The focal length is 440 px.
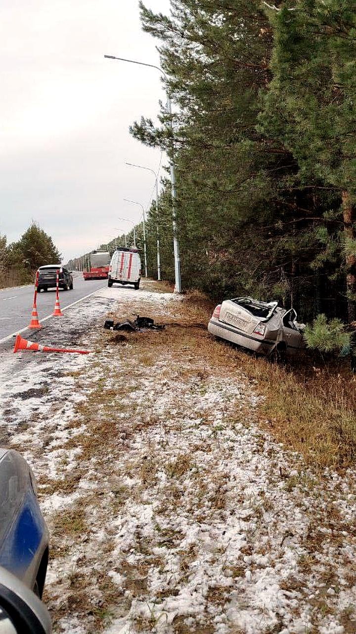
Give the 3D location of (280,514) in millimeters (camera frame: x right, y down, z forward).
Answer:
(912, 1756, 3906)

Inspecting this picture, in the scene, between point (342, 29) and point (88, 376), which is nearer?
point (342, 29)

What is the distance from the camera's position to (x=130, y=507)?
3.88m

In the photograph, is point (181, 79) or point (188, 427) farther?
point (181, 79)

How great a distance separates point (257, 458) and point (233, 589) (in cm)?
199

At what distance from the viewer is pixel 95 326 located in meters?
12.6

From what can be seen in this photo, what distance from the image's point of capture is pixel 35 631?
137 centimetres

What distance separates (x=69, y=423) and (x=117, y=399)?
3.66ft

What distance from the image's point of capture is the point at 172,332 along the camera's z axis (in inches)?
490

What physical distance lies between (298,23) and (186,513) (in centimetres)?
502

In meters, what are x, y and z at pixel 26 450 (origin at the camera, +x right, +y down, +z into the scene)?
(-1.64, 1.44, 4.77)

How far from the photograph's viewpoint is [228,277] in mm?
15766

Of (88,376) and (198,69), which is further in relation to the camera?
(198,69)

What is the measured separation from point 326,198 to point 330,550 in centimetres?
1029

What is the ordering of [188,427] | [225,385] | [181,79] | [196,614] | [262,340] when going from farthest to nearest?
[181,79] > [262,340] > [225,385] > [188,427] > [196,614]

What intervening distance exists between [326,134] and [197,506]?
17.9ft

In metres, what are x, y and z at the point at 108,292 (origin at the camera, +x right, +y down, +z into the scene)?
(-3.99, -1.41, 25.25)

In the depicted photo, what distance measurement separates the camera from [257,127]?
357 inches

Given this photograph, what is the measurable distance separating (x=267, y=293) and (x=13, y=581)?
38.9ft

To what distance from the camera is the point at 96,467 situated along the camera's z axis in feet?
15.0

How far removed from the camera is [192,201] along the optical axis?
45.2 feet

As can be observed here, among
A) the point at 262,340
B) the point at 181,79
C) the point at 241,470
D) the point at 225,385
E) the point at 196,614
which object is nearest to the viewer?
the point at 196,614

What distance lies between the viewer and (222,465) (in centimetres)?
473
